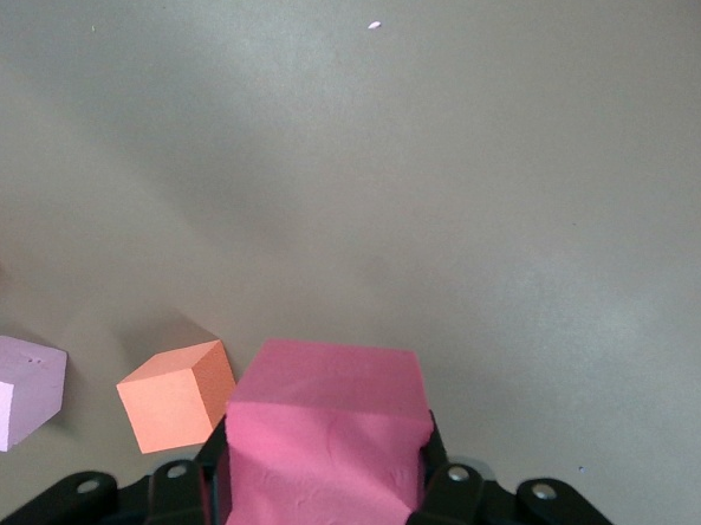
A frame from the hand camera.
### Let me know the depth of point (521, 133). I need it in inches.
13.4 inches

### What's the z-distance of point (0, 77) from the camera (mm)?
356 millimetres

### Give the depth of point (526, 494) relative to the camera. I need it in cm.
10.3 centimetres

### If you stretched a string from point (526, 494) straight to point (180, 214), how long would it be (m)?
0.333 metres

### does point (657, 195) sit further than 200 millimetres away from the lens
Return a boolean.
true

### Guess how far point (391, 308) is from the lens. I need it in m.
0.375 metres

